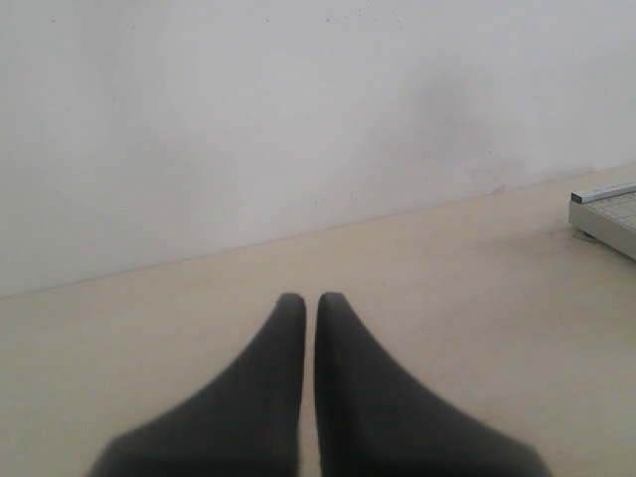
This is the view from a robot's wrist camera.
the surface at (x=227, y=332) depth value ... 52.3 cm.
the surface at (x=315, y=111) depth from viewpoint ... 63.9 cm.
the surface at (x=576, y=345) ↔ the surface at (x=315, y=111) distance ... 40.3 cm.
